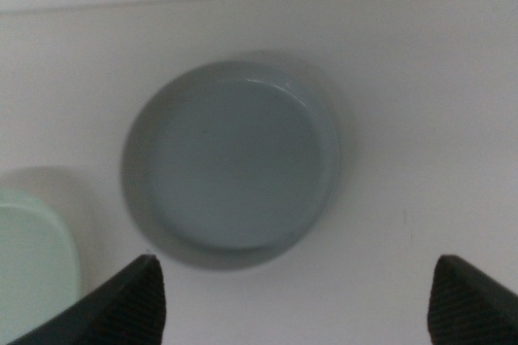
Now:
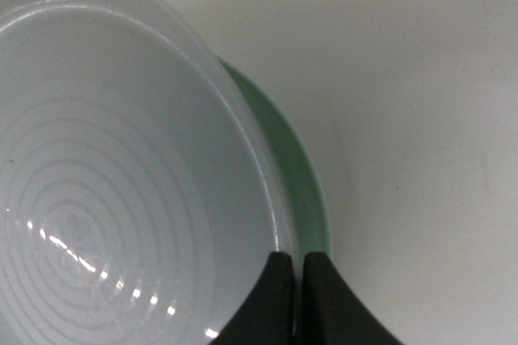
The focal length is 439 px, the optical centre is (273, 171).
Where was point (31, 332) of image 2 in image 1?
out of view
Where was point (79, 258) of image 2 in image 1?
out of view
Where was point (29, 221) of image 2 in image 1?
out of view
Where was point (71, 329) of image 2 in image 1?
out of view
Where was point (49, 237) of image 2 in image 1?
out of view
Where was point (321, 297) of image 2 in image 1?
on the gripper
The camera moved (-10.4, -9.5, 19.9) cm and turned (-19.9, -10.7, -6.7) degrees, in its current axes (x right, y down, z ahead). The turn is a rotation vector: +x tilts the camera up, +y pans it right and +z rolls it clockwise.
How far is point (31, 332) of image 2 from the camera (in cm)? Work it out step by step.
Match in image 1: out of view, so can't triangulate
Depth by eye: about 17.0 cm
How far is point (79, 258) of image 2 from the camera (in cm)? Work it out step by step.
Match in image 1: out of view, so can't triangulate
Depth by eye: about 15.5 cm
